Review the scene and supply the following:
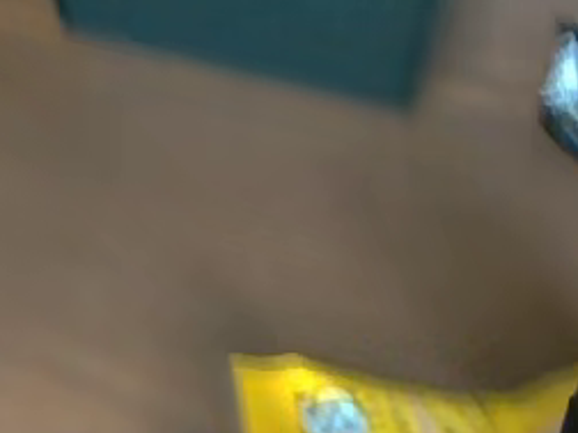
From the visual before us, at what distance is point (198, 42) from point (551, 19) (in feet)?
0.611

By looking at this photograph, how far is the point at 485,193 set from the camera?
13.05 inches

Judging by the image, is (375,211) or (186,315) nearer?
(186,315)

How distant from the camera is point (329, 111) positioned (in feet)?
1.163

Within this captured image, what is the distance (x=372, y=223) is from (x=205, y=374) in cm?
9.6

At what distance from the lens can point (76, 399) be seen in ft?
0.875

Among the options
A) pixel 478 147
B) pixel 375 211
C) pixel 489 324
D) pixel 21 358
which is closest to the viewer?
pixel 21 358

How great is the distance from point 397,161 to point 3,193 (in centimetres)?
17.5

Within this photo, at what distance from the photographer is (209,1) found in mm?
331

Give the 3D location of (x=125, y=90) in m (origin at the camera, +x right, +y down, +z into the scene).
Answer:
(-0.081, -0.062, 0.354)

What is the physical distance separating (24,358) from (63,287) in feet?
0.104

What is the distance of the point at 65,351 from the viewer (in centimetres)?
27.6

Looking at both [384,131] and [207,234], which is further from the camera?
[384,131]

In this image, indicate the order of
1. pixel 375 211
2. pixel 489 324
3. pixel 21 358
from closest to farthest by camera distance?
1. pixel 21 358
2. pixel 489 324
3. pixel 375 211

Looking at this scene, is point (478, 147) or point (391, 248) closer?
point (391, 248)

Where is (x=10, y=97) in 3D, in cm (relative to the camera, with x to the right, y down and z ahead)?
(-13.7, -5.8, 34.9)

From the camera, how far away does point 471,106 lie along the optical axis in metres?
0.360

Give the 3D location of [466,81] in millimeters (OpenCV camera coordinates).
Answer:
(85, -66, 370)

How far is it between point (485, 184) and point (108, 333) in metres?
0.171

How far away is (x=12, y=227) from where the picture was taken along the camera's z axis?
30.6cm

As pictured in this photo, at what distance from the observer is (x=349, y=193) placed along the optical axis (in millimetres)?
327

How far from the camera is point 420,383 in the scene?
0.918 ft

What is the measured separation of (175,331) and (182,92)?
0.415 ft
